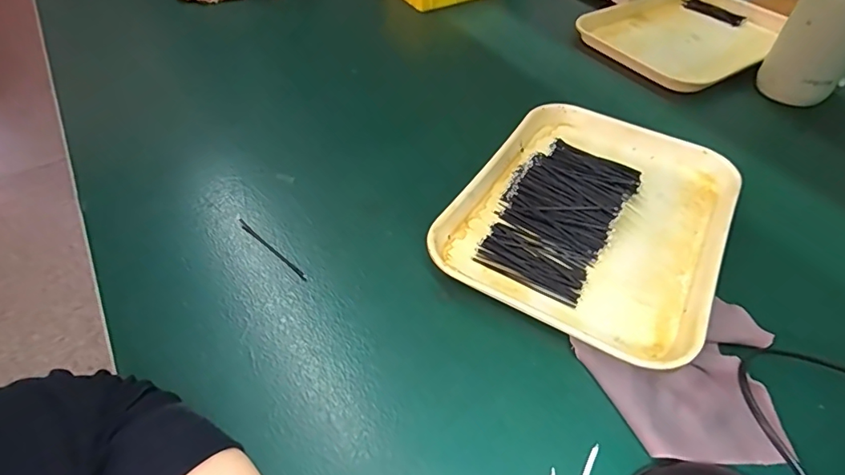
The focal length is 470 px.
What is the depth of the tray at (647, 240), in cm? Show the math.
Endpoints: (431, 224), (710, 317)
True size ≈ 28.2 cm
Size in pixels = sqrt((710 - 431)^2 + (317 - 224)^2) = 294 px
Depth = focal length * true size / size in pixels = 470 * 28.2 / 294 = 45.1 cm
